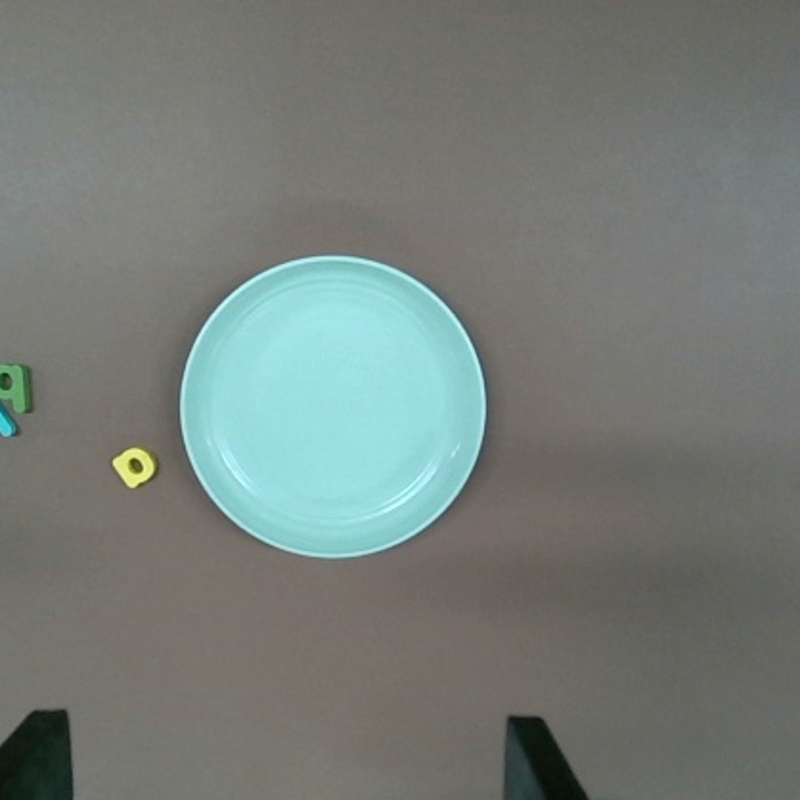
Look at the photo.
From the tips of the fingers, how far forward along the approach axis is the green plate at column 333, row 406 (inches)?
13.7 inches
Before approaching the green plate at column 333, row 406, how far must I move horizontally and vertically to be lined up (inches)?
0.3 inches to the right and 2.3 inches up
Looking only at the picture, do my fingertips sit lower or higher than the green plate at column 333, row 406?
lower
